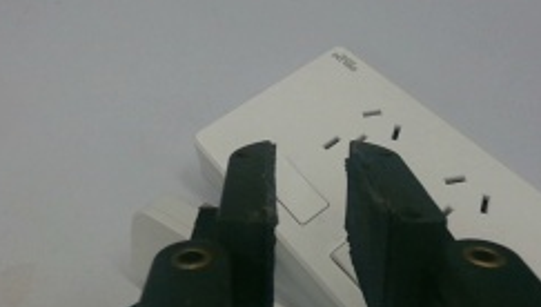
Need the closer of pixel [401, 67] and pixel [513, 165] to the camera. pixel [513, 165]
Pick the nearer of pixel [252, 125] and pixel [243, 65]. pixel [252, 125]
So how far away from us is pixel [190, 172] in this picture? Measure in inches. 8.9
